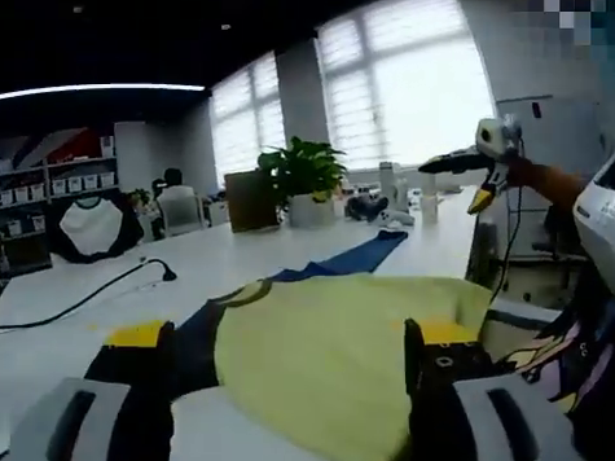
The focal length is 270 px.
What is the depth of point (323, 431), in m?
0.166
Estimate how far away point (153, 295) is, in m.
0.506
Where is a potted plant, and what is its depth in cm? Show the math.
Pixel: (304, 170)
Edges: (275, 197), (341, 165)
Apparent size = sqrt((341 - 275)^2 + (197 - 165)^2) = 73 px
Physical size ≈ 29.9 cm
Distance from the camera = focal length * physical size / apparent size = 270 * 29.9 / 73 = 110.6 cm
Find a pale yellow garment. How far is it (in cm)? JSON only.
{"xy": [311, 355], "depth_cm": 28.3}
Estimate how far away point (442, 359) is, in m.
0.066
